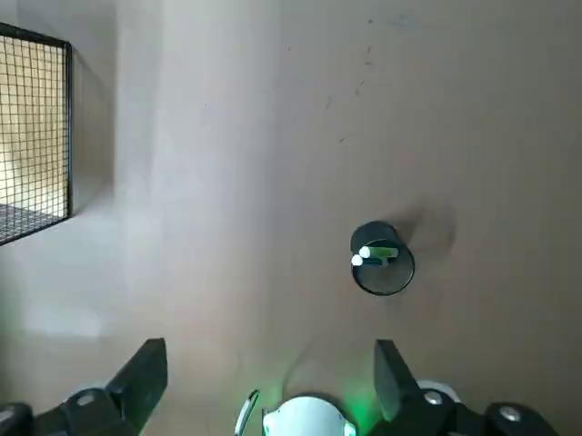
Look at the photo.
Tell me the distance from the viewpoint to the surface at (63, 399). around 76.7 cm
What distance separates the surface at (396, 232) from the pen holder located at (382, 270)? around 6.6 cm
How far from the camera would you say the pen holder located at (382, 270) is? around 58.0 cm
